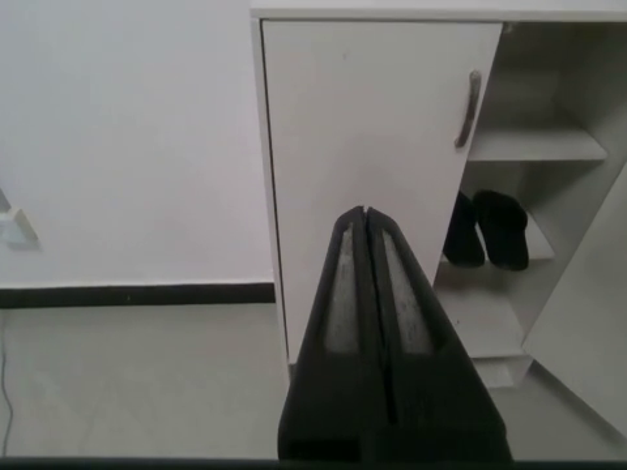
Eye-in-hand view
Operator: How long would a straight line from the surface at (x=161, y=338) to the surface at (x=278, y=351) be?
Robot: Approx. 32 centimetres
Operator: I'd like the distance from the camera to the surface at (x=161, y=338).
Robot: Approx. 117 centimetres
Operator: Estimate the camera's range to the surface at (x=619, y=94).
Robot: Approx. 67 centimetres
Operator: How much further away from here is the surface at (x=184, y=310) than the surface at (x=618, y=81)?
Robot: Approx. 56 centimetres
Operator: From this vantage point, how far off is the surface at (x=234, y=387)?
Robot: Approx. 108 centimetres
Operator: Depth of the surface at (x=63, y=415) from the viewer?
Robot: Approx. 103 centimetres
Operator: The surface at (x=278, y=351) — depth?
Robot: Approx. 114 centimetres
